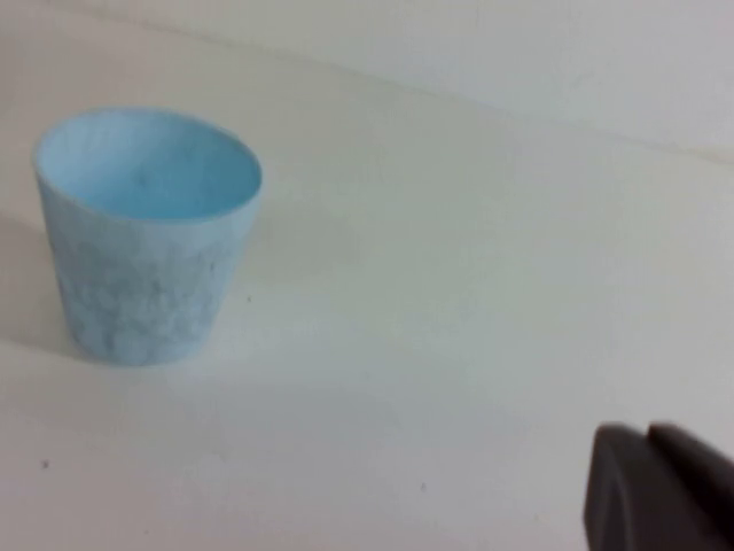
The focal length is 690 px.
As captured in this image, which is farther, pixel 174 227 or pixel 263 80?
pixel 263 80

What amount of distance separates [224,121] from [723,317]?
34.2cm

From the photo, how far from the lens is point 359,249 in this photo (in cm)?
38.8

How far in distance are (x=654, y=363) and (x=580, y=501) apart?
0.403ft

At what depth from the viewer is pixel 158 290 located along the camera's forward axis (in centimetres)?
25.1

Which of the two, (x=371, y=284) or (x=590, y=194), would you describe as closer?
(x=371, y=284)

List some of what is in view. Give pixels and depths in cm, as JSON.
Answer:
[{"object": "cup", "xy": [143, 235], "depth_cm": 22.7}]

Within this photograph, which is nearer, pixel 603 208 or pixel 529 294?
pixel 529 294

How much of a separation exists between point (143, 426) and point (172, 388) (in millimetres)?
22

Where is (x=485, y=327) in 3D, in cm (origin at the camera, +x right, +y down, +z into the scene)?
(6.4, 2.0, 36.8)

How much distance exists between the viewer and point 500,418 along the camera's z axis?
321 mm

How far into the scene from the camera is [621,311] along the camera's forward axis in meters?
0.416

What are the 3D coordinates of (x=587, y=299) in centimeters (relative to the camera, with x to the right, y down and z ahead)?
(13.3, 0.5, 41.7)

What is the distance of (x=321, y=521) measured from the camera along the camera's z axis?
0.836ft

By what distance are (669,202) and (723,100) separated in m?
0.128

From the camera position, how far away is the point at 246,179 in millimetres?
275

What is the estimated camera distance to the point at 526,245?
1.455 feet

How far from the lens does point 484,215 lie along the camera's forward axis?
1.497 ft
